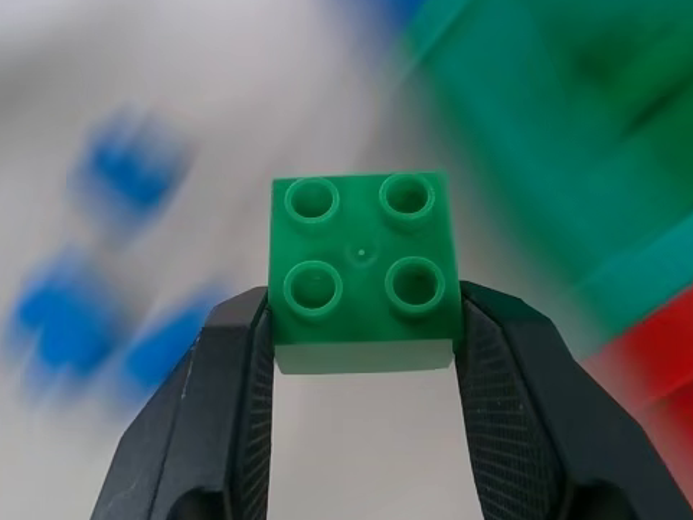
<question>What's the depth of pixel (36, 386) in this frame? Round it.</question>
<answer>That's 18 cm.</answer>
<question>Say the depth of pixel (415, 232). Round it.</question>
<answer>About 10 cm.</answer>
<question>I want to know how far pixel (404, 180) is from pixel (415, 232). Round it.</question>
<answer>Close to 1 cm.</answer>
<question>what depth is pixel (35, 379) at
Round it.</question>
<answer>Its depth is about 18 cm.</answer>
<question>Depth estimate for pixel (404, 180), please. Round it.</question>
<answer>It's about 10 cm away.</answer>
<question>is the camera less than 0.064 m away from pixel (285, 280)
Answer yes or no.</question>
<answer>no</answer>
